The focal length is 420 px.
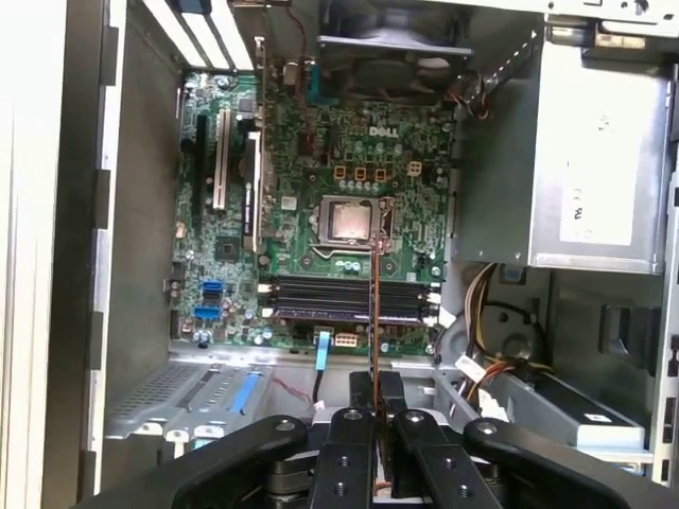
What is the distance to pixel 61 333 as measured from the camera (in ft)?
0.726

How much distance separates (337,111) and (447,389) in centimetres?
25.8

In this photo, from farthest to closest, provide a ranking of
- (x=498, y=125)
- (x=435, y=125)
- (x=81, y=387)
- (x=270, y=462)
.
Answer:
(x=435, y=125), (x=498, y=125), (x=81, y=387), (x=270, y=462)

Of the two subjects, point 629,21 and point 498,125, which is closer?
point 629,21

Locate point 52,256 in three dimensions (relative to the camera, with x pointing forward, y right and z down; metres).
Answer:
(0.220, -0.153, -0.002)

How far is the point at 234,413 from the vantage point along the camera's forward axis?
10.85 inches

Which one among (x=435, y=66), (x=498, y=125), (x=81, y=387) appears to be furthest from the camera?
(x=498, y=125)

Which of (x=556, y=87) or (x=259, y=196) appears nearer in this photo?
(x=556, y=87)

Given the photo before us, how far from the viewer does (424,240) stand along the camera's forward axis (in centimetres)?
38.3

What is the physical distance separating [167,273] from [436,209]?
247 mm

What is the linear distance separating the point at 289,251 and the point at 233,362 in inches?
4.53

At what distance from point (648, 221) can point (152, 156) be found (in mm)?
342

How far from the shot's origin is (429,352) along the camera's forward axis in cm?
38.8

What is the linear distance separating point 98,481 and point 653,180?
36.1 cm

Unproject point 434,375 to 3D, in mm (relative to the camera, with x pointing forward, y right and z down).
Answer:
(379, 85, 106)

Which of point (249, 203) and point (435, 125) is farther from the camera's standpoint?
point (435, 125)

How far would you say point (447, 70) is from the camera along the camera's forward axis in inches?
10.39

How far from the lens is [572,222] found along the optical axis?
0.797ft

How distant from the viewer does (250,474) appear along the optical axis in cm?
9.7

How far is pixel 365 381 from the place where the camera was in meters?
0.157

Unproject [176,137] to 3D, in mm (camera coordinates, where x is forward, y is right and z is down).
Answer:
(368, -144, -107)

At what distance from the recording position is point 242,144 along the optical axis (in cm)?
37.1

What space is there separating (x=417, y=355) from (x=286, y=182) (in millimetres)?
202
